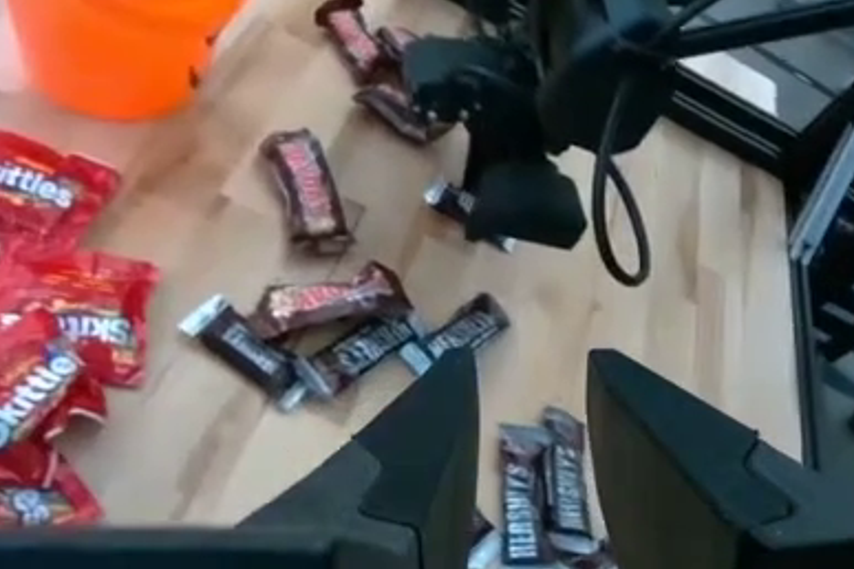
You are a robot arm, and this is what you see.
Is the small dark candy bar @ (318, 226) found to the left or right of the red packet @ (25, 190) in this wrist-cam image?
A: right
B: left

A

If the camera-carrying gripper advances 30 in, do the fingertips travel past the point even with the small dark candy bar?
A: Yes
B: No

A

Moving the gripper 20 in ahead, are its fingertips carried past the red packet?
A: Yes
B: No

A

